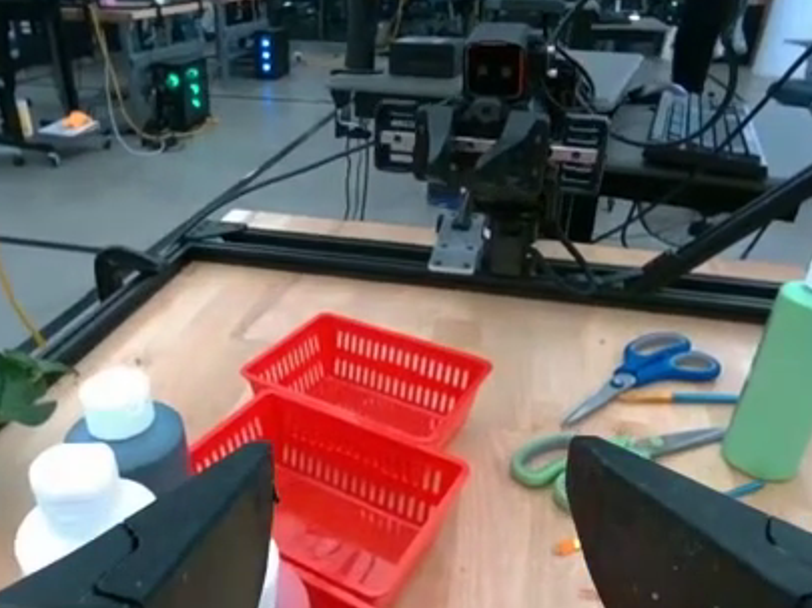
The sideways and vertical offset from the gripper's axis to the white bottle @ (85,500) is 10 cm left and 6 cm down.
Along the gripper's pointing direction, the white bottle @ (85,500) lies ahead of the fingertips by 8 cm.
